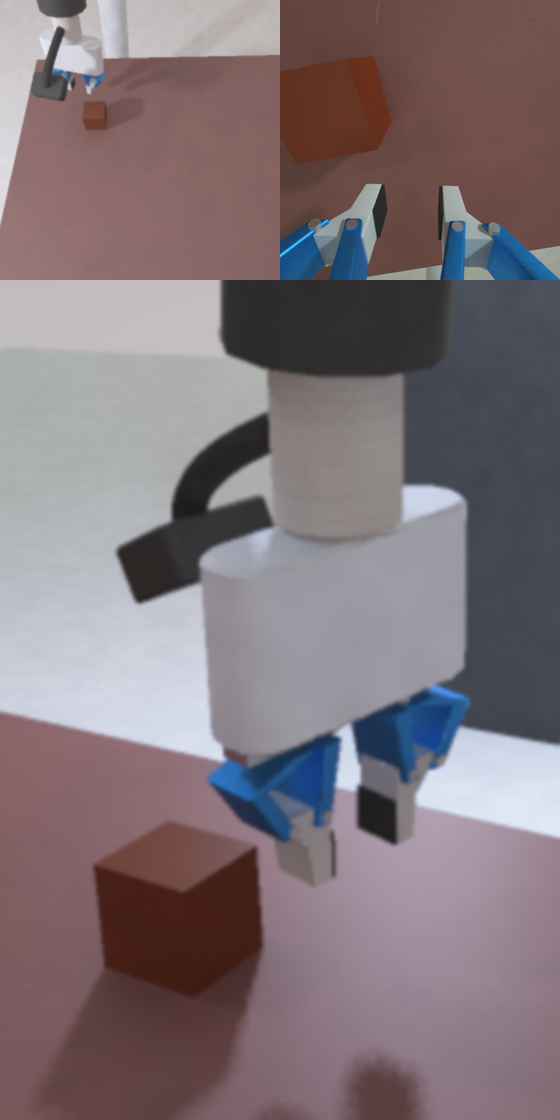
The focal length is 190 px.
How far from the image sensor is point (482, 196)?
6.34 inches

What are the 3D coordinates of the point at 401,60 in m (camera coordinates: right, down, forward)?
(-0.011, -0.049, 0.119)

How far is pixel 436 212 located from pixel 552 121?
119 millimetres

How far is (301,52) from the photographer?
0.12m

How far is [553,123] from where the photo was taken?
13.2cm

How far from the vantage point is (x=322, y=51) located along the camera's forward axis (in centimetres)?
11.9

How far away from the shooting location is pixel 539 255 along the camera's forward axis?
3.609ft

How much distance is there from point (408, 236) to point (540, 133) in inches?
5.78

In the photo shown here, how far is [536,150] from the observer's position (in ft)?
0.46

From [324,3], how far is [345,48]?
0.02 meters

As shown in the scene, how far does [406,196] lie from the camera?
6.43 inches

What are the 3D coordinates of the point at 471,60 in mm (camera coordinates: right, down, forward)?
(32, -49, 117)

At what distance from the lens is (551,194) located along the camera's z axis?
0.16 metres

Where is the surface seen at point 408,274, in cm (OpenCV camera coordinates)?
(-7.1, 83.7, 119.7)

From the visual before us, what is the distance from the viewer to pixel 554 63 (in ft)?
0.38

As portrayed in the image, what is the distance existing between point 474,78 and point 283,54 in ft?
0.38
